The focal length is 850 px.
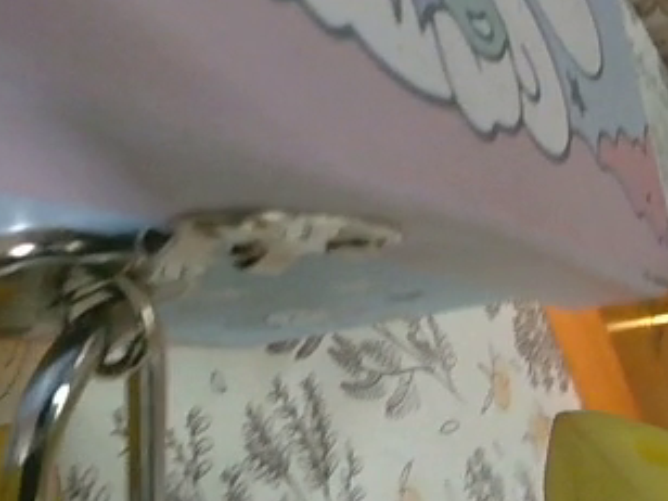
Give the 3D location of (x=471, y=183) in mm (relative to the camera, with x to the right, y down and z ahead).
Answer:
(11, -5, 67)

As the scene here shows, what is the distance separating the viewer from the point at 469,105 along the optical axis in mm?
70

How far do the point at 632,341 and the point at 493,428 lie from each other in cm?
10.0

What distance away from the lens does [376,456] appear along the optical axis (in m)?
0.19

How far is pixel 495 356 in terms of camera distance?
0.26 m

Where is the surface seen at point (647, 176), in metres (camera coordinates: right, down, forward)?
(0.045, -0.011, 0.124)

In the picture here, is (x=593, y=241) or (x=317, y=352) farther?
(x=317, y=352)

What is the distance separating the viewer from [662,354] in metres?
0.35

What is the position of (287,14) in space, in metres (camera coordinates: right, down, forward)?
(-0.003, -0.014, 0.048)

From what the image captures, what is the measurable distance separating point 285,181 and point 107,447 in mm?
89

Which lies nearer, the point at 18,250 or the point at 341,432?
the point at 18,250

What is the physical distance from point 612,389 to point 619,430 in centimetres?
22.5

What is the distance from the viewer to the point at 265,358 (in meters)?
0.16

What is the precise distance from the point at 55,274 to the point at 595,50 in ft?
0.27

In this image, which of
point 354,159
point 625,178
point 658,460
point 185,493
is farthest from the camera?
point 185,493

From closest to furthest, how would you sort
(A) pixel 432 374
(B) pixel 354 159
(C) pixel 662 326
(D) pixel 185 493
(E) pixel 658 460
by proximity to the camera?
(B) pixel 354 159 → (E) pixel 658 460 → (D) pixel 185 493 → (A) pixel 432 374 → (C) pixel 662 326

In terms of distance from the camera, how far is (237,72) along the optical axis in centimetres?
4.3

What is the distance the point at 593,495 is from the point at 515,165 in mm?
33

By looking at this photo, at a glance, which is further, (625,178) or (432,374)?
(432,374)

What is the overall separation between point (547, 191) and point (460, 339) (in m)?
0.16

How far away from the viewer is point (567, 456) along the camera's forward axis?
0.299 feet

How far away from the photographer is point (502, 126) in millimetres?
76

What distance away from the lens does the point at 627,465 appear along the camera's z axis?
3.17 inches
